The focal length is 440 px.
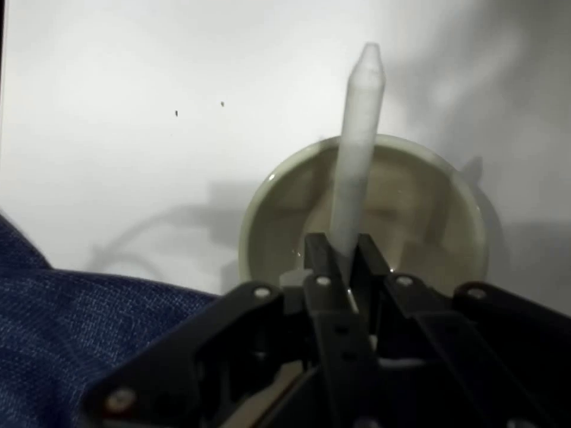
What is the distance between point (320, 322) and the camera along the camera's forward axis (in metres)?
0.101

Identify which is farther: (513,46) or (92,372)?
(92,372)

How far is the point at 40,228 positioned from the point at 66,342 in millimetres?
82

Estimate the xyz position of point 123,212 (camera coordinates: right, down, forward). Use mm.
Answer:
(-112, -1, 296)

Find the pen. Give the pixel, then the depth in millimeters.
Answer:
(358, 137), 146 millimeters

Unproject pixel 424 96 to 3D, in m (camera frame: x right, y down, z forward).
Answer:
(0.084, -0.072, 0.272)

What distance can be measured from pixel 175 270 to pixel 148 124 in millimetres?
102

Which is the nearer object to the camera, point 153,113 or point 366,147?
point 366,147

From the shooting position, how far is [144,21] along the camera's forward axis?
269 mm

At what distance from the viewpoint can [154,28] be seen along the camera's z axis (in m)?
0.270

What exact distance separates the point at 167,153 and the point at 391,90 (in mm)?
148

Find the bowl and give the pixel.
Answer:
[430,179]

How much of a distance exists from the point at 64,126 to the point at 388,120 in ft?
0.696

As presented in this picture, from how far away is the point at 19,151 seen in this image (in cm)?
29.0

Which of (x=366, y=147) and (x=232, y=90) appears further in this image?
(x=232, y=90)

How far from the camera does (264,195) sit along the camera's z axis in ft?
0.763

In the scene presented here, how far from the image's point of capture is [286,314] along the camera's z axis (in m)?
0.121

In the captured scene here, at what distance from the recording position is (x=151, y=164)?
28.8 centimetres

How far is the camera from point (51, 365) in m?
0.301
